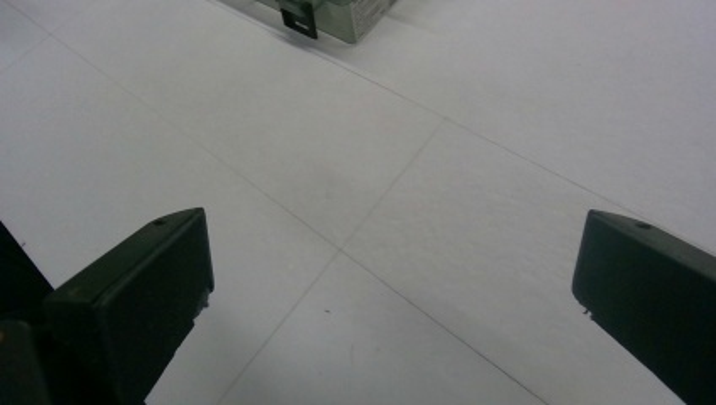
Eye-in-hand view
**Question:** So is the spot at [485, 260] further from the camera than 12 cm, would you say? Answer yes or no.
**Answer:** Yes.

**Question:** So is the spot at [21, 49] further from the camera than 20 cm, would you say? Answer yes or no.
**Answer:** Yes.

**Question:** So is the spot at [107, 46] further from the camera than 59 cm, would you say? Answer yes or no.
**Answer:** No.

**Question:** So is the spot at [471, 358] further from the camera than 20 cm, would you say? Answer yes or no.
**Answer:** No.

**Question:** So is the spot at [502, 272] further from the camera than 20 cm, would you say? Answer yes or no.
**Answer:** No.

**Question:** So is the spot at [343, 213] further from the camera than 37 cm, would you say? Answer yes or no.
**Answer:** No.

